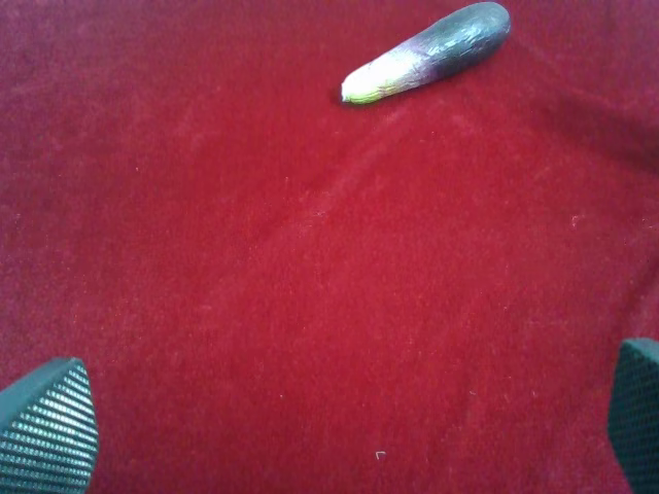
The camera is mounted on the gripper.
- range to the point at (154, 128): 48.1 centimeters.
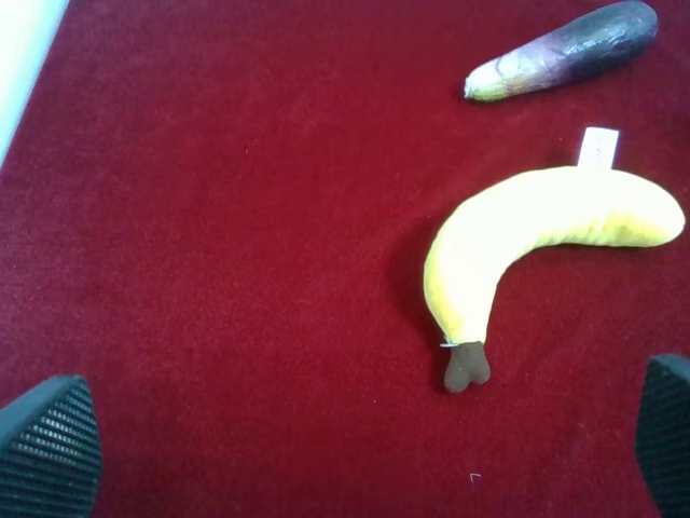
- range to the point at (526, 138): 47.2 centimeters.
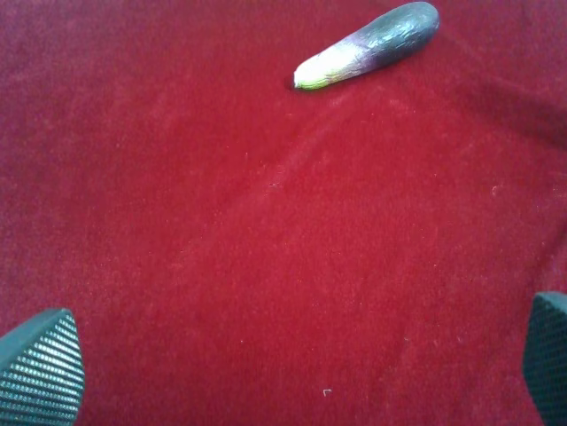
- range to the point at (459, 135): 47.4 centimeters.
